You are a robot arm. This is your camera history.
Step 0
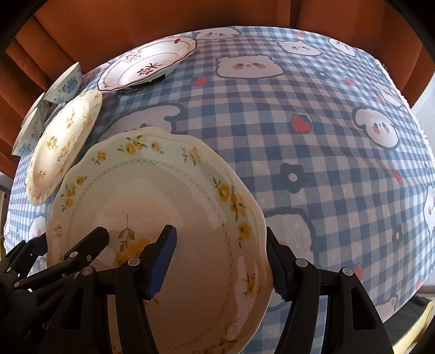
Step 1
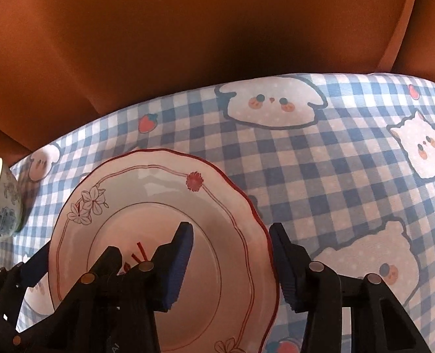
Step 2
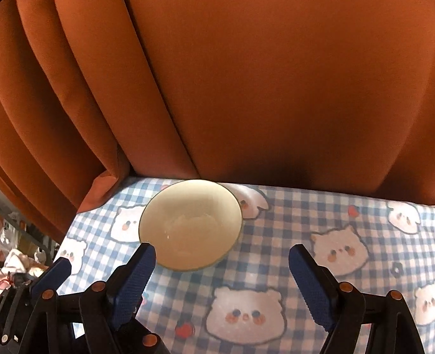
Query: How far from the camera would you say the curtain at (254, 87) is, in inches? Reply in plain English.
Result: Roughly 8 inches.
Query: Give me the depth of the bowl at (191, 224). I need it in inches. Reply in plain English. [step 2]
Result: It's 10 inches away.
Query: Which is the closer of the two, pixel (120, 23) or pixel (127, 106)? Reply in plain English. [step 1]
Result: That would be pixel (120, 23).
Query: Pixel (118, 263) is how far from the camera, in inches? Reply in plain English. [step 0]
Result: Pixel (118, 263) sits about 4 inches away.
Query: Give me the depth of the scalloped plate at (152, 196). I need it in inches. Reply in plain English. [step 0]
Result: I'd estimate 5 inches.
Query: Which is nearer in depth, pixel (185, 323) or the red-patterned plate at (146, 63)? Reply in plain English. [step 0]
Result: That would be pixel (185, 323).
